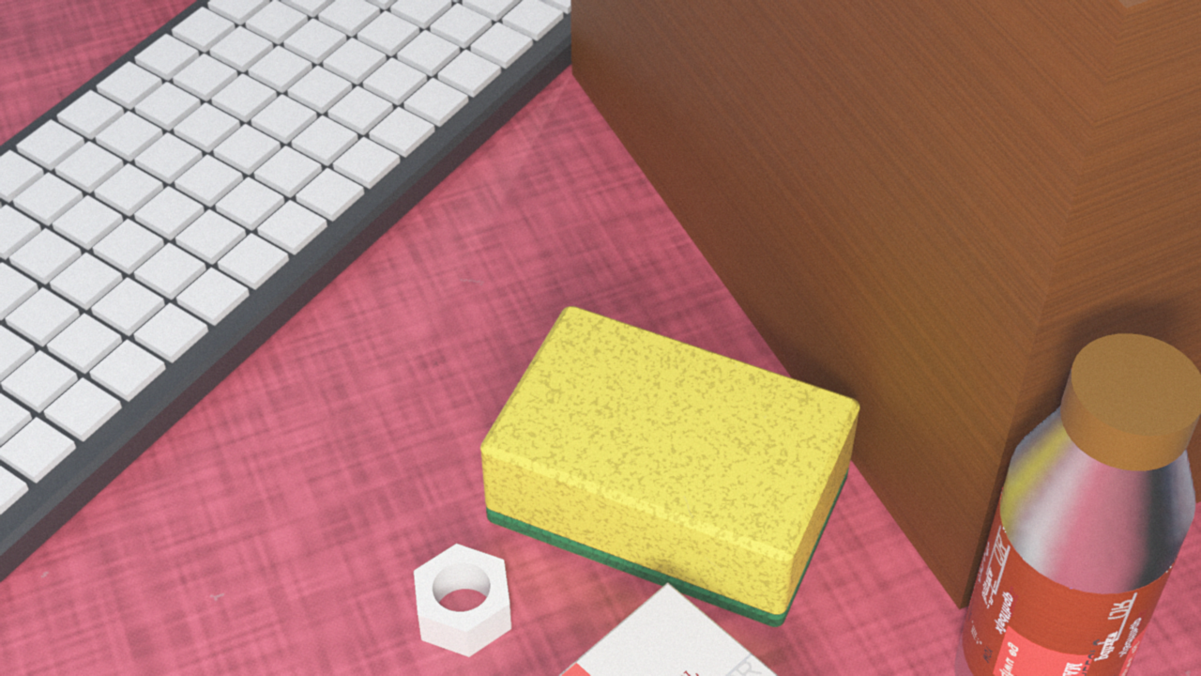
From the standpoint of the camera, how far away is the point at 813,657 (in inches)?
20.19

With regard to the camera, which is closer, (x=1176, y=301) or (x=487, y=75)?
(x=1176, y=301)

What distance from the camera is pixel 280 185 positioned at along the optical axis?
613 millimetres

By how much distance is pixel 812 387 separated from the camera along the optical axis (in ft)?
1.737

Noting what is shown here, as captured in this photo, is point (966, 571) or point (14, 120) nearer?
point (966, 571)

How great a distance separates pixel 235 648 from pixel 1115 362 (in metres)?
0.257

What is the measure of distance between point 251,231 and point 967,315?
10.08 inches

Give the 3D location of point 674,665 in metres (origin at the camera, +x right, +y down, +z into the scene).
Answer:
(0.020, 0.087, 0.479)

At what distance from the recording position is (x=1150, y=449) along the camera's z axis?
0.404m

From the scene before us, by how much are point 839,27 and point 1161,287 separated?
0.105 metres

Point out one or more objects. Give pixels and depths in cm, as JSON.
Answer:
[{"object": "sponge", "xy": [670, 463], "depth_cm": 51.1}, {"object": "bottle", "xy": [1088, 518], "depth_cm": 42.2}]

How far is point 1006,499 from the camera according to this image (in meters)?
0.444

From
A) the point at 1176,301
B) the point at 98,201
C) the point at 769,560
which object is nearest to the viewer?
the point at 1176,301

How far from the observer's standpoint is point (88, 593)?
1.728 ft

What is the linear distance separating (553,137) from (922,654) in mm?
240

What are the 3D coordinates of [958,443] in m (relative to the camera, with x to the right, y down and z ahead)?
(0.096, 0.028, 0.487)

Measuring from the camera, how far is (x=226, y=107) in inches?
25.17

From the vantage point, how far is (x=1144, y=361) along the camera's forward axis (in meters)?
0.415
